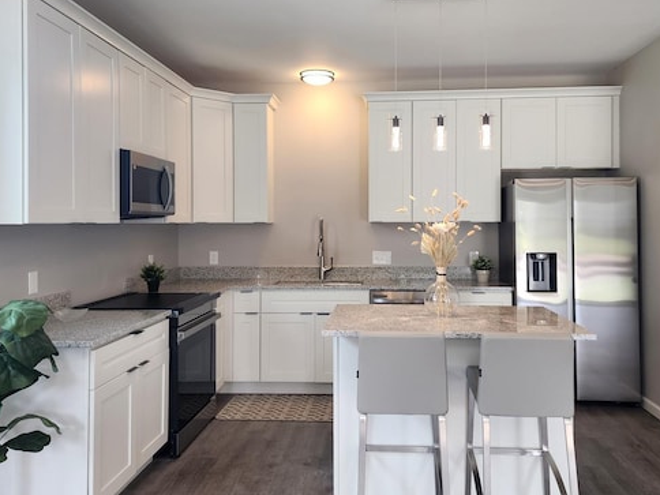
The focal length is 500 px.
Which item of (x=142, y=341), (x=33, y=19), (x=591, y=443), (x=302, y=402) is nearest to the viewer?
(x=33, y=19)

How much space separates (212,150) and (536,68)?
2.94 m

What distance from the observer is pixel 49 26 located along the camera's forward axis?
92.8 inches

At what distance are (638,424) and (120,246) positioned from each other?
3.99 meters

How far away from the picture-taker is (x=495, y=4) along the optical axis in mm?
2972

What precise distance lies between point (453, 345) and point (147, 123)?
2.48 meters

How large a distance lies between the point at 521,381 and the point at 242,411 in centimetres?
242

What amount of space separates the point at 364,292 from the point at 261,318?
889mm

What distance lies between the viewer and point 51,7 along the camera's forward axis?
2357 millimetres

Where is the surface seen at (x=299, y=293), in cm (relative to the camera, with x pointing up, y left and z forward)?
(-38, 25, 416)

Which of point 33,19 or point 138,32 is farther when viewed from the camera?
point 138,32

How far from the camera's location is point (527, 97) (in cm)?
423

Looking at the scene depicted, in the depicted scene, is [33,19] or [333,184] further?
[333,184]

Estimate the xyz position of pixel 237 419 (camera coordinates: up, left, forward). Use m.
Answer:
(-1.26, 0.67, 3.77)

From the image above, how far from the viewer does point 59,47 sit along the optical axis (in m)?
2.43

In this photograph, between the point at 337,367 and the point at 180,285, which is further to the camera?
the point at 180,285

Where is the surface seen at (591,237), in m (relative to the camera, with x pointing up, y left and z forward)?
(0.08, -2.06, 3.84)

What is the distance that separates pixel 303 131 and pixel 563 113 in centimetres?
235

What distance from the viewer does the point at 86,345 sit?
2.23 meters

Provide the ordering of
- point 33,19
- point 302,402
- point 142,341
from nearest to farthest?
point 33,19, point 142,341, point 302,402

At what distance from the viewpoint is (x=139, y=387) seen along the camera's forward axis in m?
2.72

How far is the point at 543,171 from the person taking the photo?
4471mm

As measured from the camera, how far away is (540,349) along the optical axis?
2.13 metres
